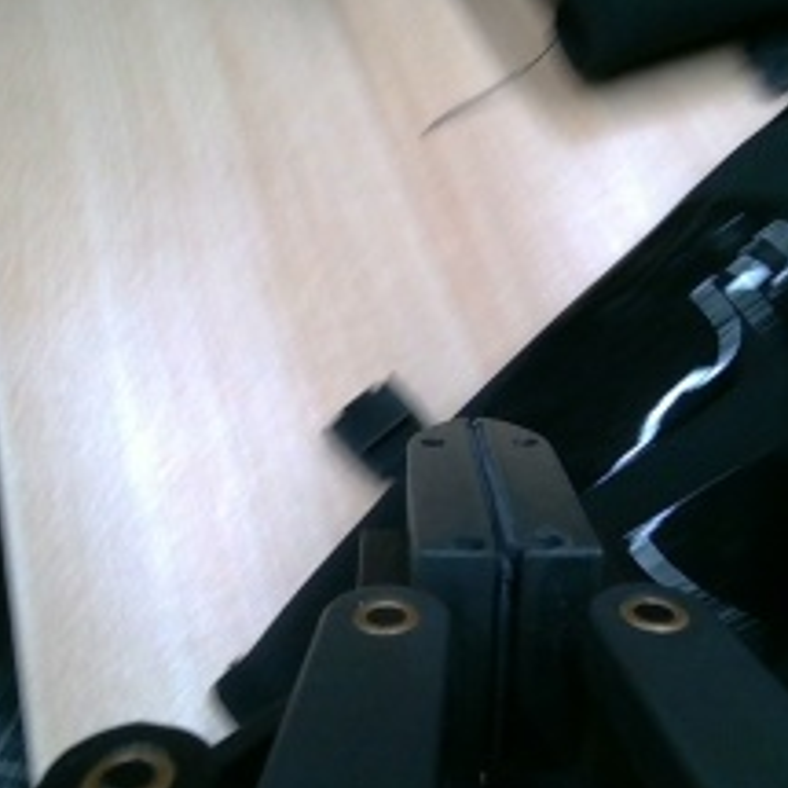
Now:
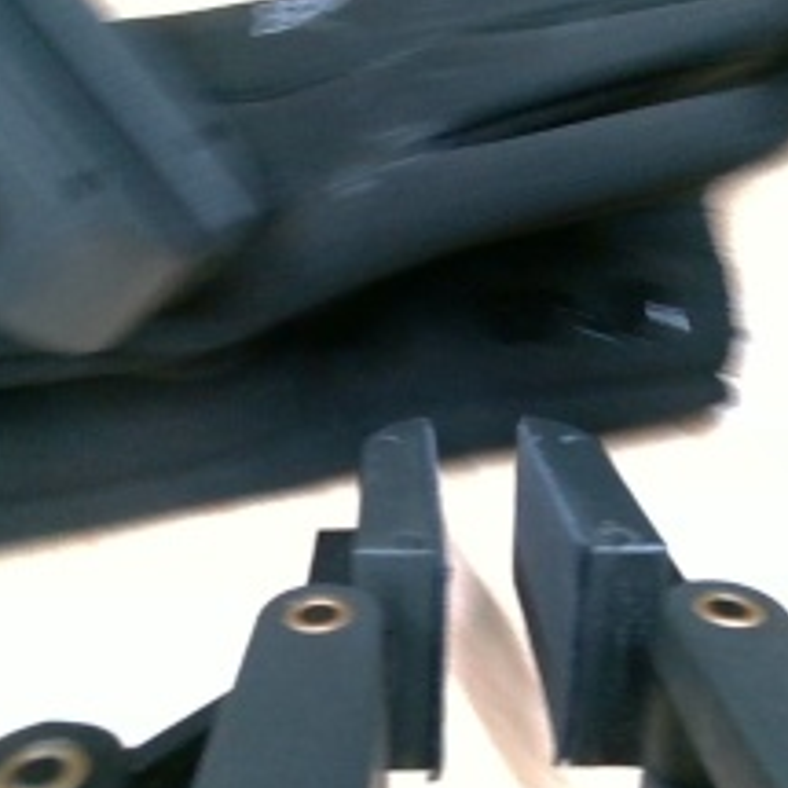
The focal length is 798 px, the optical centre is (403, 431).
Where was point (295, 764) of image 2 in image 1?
on the gripper
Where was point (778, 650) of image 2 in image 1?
on the gripper
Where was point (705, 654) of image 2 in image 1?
on the gripper
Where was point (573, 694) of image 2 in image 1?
on the gripper
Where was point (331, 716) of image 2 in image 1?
on the gripper
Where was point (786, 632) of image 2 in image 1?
on the gripper
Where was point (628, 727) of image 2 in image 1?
on the gripper
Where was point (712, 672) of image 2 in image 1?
on the gripper
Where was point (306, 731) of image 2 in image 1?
on the gripper
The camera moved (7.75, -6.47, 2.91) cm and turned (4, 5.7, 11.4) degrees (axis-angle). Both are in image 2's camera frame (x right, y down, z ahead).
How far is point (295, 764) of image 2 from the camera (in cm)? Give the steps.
In image 1: it moves with the camera, so can't triangulate
Estimated depth ≈ 5.3 cm
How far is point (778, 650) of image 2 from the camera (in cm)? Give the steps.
In image 1: it moves with the camera, so can't triangulate
Estimated depth ≈ 6.3 cm
